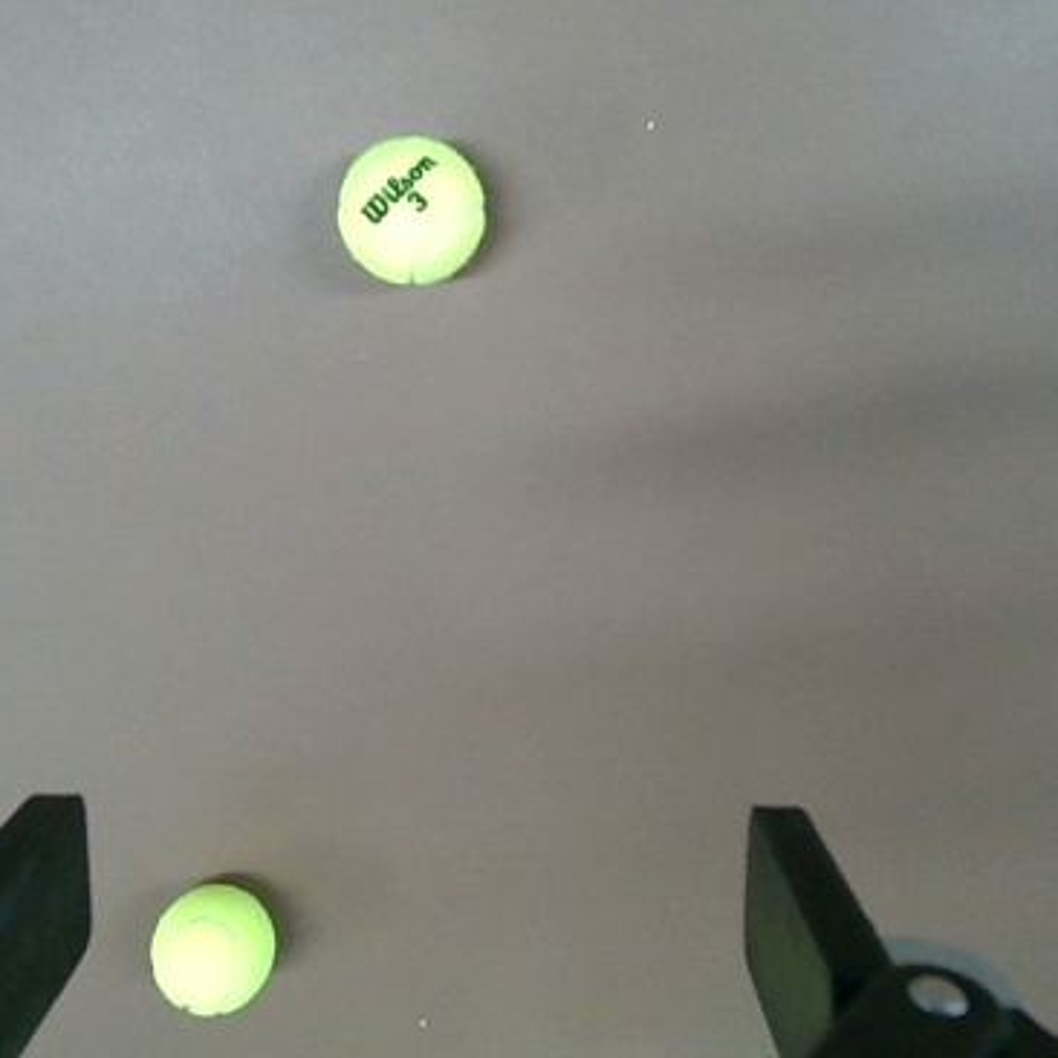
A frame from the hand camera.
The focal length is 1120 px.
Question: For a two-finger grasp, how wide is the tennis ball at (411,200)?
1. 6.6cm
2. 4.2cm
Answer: 1

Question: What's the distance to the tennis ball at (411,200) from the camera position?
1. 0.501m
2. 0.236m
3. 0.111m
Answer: 1

